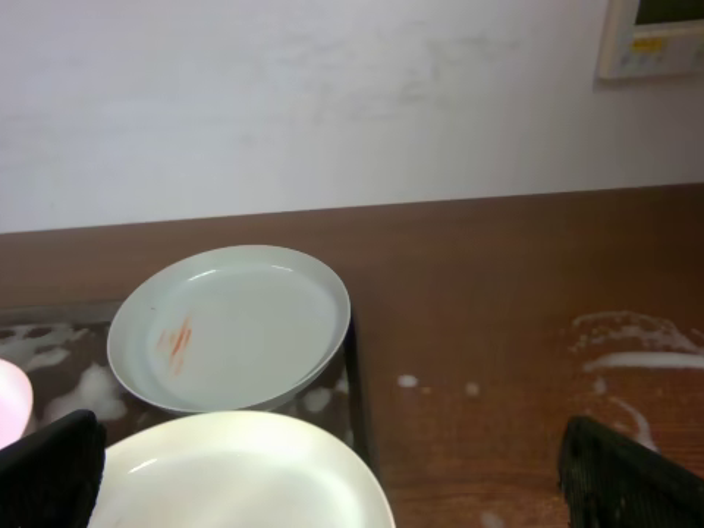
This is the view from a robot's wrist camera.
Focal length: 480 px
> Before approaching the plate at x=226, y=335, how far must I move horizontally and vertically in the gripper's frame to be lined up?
left 8 cm, then down 14 cm
